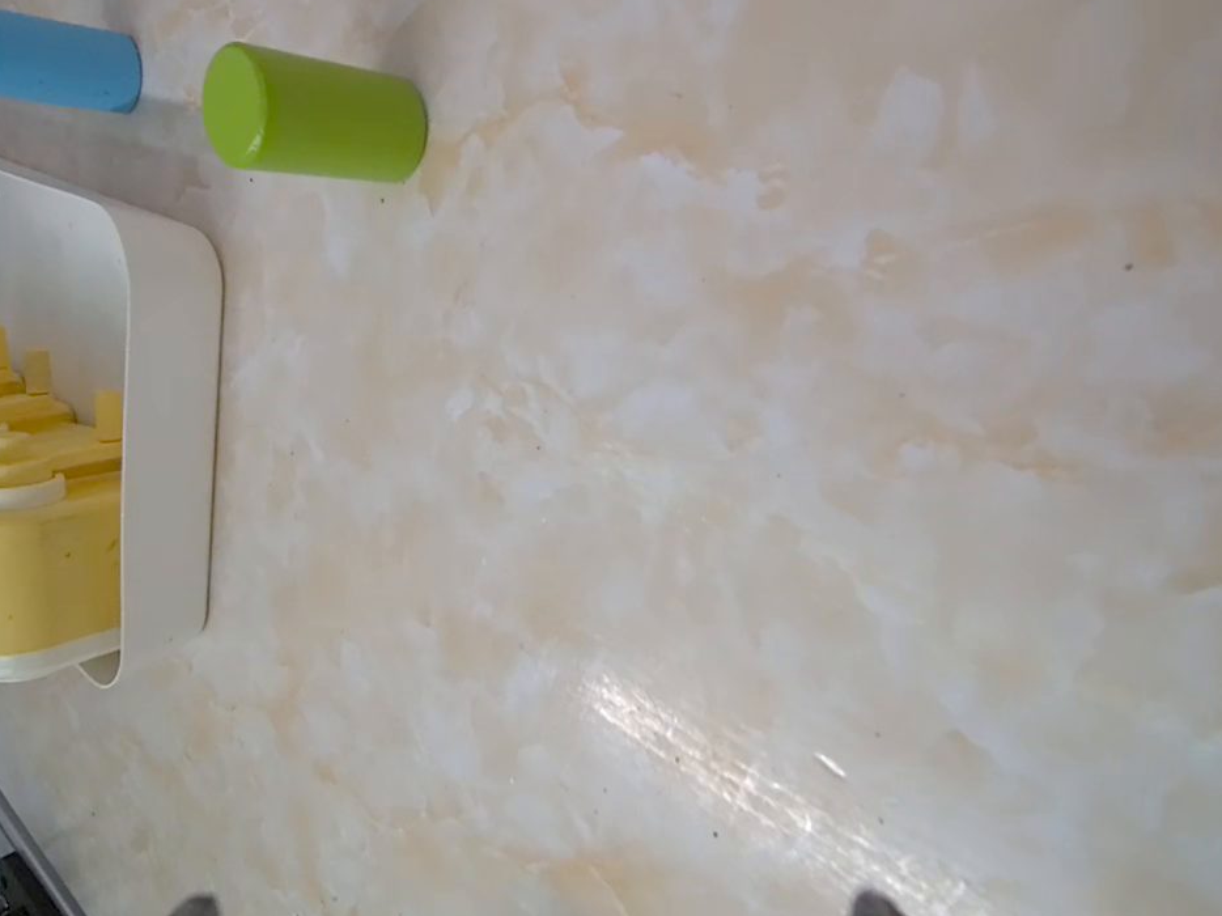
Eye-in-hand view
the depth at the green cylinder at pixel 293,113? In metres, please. 0.227 metres
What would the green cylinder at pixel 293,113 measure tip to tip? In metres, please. 0.062 metres
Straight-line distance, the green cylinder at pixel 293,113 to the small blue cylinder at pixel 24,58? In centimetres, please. 16.9 centimetres
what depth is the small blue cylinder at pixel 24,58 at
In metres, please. 0.325 metres
